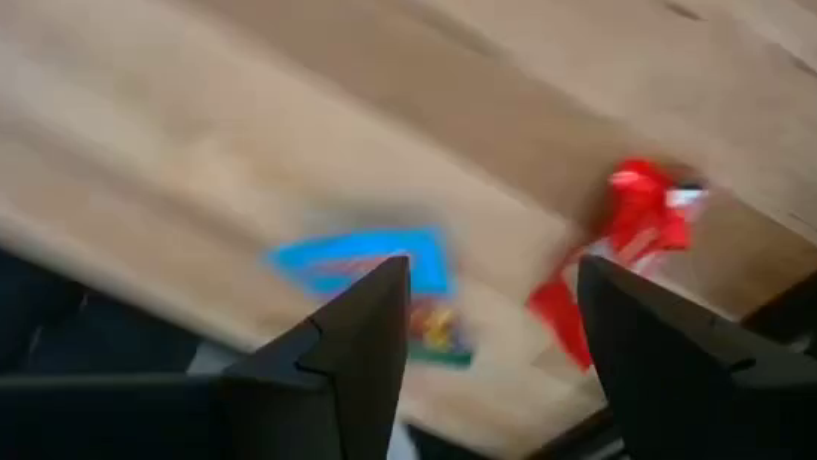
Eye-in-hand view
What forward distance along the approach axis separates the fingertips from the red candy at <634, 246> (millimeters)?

82 millimeters.

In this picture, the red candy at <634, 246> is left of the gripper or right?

Right.

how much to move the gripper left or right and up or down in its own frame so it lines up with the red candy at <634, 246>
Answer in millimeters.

Right by 63 millimeters / down by 34 millimeters.

